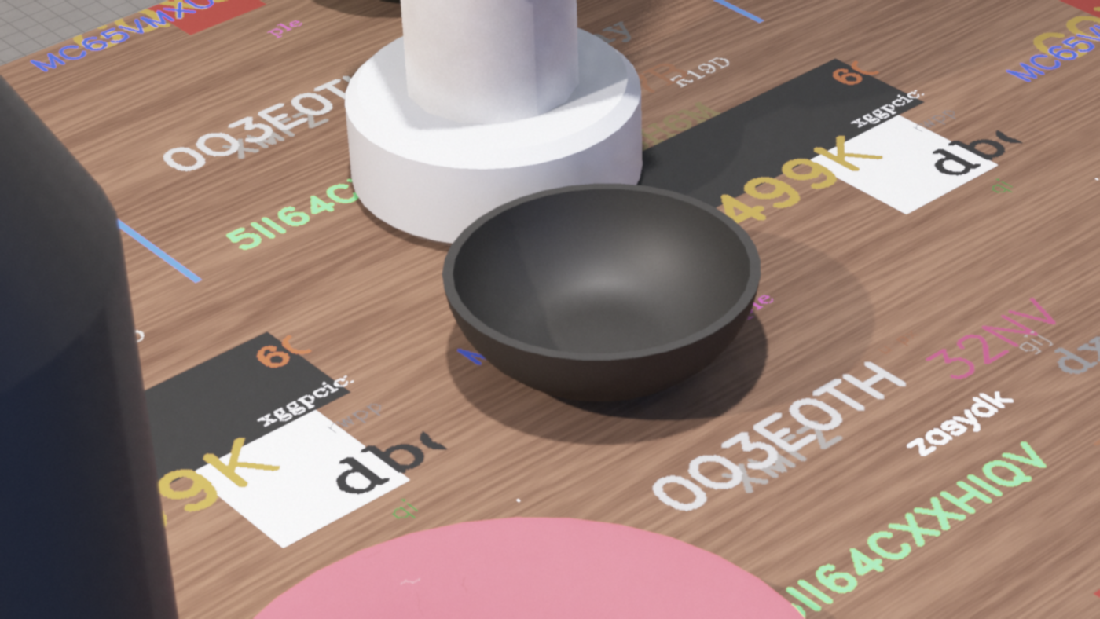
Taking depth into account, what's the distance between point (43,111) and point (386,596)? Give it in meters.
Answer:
0.295m
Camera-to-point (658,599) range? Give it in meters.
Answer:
0.642m
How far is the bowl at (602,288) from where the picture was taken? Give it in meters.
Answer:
0.766m
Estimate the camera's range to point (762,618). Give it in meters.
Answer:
0.631m
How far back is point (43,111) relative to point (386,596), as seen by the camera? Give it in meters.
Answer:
0.228m
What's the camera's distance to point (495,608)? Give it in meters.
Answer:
0.647m
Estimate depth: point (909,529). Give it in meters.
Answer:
0.680m
